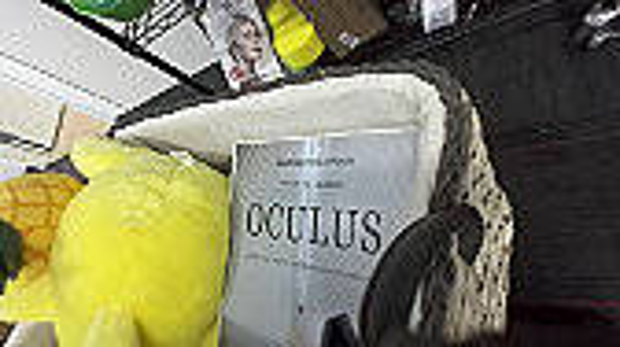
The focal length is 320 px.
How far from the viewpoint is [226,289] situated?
28.3 centimetres

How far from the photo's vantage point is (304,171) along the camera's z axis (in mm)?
259

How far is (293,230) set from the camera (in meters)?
0.253

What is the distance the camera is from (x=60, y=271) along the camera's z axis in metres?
0.237

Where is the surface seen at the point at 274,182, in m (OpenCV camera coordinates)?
(-0.022, 0.005, 0.275)

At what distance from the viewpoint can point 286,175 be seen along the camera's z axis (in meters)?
0.270

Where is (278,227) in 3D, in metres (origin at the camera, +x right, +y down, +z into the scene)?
(-0.018, 0.041, 0.262)

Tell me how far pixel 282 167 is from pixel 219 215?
0.239 feet

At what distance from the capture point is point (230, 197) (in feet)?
0.990

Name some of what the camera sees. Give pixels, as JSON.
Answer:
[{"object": "yellow plush toy", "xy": [138, 241]}]

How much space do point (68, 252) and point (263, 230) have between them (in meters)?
0.146

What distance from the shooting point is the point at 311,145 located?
260mm

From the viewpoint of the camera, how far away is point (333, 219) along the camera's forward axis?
0.767 ft
